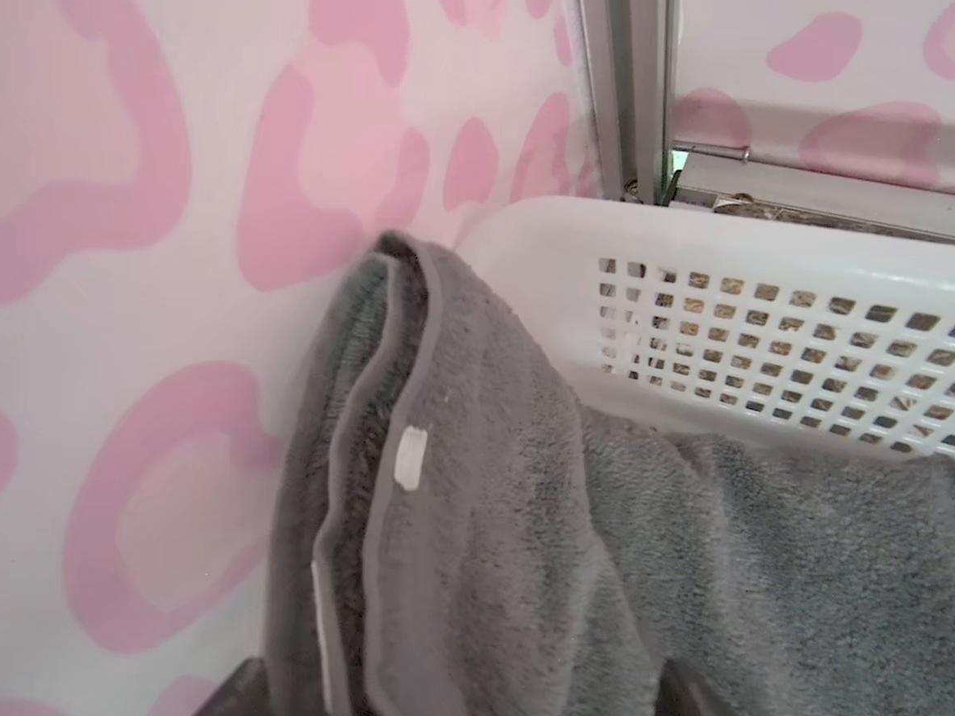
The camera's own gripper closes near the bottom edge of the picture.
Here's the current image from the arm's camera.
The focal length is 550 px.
With the gripper as reference, the grey towel near 924,634 sits to the right.
The approach depth from the fingertips to the grey towel near 924,634 is about 0.07 metres.
